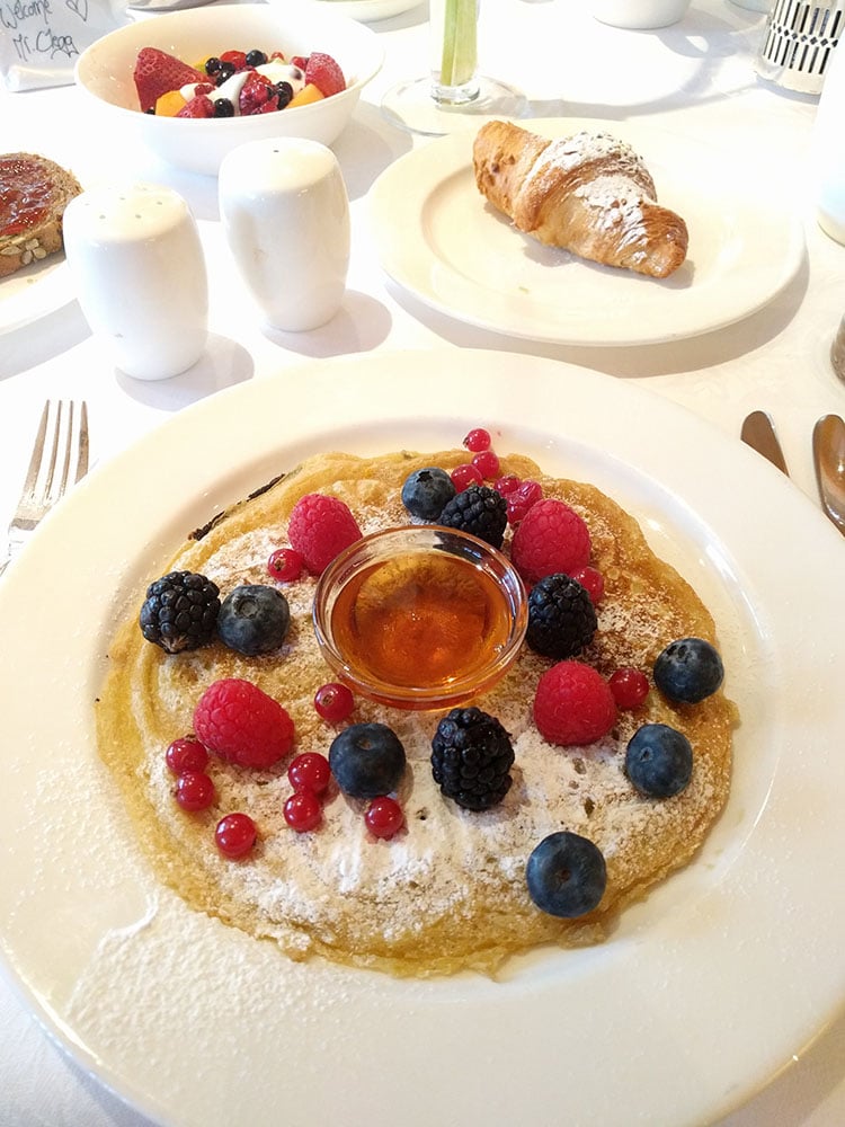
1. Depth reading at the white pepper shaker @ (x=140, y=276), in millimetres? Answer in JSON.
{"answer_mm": 407}
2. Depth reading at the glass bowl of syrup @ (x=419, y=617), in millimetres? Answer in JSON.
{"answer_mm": 354}
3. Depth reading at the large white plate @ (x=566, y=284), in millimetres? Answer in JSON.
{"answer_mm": 490}
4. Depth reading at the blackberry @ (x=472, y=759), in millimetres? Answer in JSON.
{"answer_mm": 308}
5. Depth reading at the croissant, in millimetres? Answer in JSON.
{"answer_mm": 490}
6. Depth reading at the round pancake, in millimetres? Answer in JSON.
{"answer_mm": 317}
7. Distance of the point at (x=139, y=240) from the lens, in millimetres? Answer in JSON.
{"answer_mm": 398}
